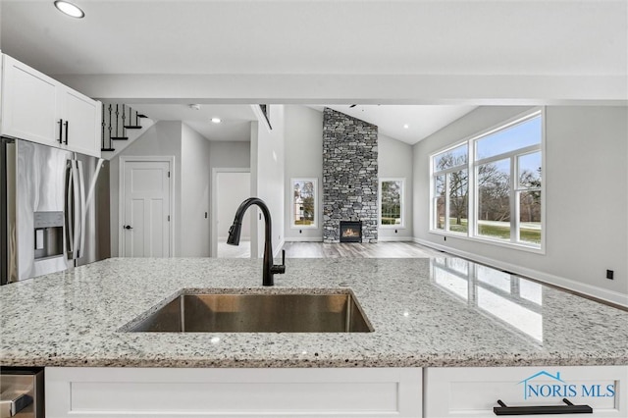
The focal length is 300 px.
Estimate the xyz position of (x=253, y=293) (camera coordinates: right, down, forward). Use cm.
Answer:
(-23, 32, 113)

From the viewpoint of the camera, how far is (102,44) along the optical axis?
261 centimetres

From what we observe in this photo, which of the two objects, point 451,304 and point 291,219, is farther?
point 291,219

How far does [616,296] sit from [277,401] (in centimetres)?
476

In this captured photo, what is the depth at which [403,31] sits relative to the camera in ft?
7.95

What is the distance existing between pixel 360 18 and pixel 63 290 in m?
2.43

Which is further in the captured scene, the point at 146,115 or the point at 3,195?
the point at 146,115

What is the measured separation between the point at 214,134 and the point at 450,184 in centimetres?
584

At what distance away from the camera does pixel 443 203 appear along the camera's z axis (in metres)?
8.20

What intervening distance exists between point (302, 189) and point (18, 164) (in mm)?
8074

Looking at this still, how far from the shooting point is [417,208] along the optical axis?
9617 millimetres

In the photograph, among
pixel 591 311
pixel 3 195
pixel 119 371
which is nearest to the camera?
pixel 119 371

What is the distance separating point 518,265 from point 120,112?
720cm

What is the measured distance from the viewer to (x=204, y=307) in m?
1.14

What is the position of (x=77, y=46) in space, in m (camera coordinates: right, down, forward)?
(-2.09, -1.43, 2.64)

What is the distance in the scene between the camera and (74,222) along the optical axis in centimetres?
257

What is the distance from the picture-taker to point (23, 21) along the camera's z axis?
2.25 meters

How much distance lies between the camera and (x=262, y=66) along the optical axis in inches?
121

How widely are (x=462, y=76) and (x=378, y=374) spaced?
3.52 meters

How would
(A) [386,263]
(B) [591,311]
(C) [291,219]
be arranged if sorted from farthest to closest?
(C) [291,219] > (A) [386,263] > (B) [591,311]

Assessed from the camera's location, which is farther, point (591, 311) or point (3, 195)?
point (3, 195)

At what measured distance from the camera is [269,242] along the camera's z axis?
1.16m

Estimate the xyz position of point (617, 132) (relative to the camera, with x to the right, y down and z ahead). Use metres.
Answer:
(3.66, -0.92, 3.61)
